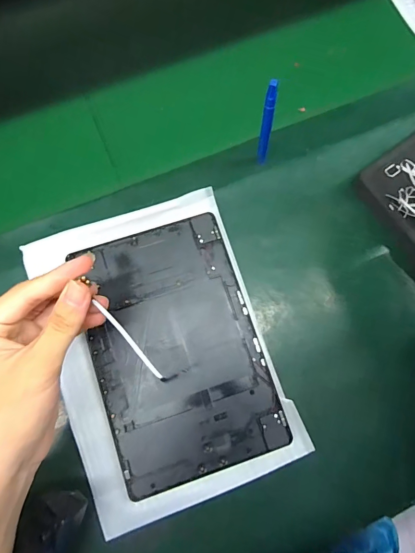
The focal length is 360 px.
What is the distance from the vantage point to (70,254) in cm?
35.4

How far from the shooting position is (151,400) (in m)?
0.338

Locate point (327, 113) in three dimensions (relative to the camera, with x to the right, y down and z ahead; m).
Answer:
(0.138, -0.188, 0.413)

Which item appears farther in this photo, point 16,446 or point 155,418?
point 155,418

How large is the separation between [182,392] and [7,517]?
158mm

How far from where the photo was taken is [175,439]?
1.088ft

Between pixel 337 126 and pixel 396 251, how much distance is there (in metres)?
0.157

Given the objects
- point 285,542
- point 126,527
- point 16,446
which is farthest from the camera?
point 285,542

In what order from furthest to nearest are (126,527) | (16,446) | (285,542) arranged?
(285,542) → (126,527) → (16,446)

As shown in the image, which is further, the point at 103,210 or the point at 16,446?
the point at 103,210

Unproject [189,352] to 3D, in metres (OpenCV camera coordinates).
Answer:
(-0.017, 0.073, 0.348)

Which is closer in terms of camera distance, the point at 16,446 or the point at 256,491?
the point at 16,446

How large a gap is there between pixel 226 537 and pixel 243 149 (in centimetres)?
40.2

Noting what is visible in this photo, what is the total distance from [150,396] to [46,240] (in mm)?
182

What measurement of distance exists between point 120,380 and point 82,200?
0.189 metres

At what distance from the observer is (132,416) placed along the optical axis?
33.3cm

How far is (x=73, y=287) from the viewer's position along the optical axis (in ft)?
0.762

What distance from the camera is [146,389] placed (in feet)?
1.113

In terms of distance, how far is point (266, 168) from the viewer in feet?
1.310

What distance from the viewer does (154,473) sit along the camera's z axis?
323mm

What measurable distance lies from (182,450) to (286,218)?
25.5 cm

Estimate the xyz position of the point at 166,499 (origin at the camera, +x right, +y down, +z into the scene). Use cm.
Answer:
(-3.6, 19.8, 31.9)

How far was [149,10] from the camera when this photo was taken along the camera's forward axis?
483mm
